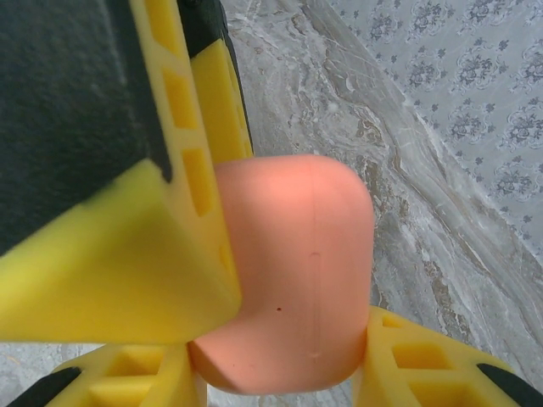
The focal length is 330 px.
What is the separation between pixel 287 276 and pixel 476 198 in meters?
0.559

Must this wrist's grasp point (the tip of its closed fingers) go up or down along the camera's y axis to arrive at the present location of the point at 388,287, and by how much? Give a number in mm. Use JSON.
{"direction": "down", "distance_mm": 63}

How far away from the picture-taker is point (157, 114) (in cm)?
3.7

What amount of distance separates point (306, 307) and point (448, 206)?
49.3 cm

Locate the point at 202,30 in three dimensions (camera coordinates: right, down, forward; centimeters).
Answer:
(-1.9, -4.7, 9.0)

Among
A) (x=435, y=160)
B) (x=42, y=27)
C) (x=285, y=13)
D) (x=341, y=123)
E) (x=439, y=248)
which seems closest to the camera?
(x=42, y=27)

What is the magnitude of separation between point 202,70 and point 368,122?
0.462 meters

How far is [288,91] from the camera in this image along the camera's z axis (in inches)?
18.93

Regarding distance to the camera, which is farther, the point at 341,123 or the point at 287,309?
the point at 341,123

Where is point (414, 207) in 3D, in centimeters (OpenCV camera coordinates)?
(19.9, 0.5, 46.4)

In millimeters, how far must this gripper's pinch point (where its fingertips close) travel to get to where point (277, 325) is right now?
26

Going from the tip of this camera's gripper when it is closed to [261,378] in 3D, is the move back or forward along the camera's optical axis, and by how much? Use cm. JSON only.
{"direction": "back", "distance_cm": 1.9}

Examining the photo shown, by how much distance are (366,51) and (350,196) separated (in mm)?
627

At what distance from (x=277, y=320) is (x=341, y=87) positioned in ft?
1.696

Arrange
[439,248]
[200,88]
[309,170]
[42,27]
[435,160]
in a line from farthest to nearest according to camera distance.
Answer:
[435,160]
[439,248]
[200,88]
[309,170]
[42,27]

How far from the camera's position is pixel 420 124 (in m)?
0.560

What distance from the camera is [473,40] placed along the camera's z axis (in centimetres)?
48.9

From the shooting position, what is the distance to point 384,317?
0.084m

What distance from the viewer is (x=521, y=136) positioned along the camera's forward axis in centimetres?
48.7

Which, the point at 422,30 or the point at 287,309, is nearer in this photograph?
the point at 287,309

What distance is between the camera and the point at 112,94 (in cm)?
3.0

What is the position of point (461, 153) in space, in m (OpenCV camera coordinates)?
(0.322, -0.086, 0.563)

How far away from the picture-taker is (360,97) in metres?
0.535

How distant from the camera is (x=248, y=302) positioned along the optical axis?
0.067m

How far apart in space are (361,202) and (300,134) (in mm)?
395

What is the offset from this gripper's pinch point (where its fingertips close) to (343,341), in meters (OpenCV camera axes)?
(0.015, -0.004, -0.018)

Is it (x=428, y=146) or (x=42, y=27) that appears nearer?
(x=42, y=27)
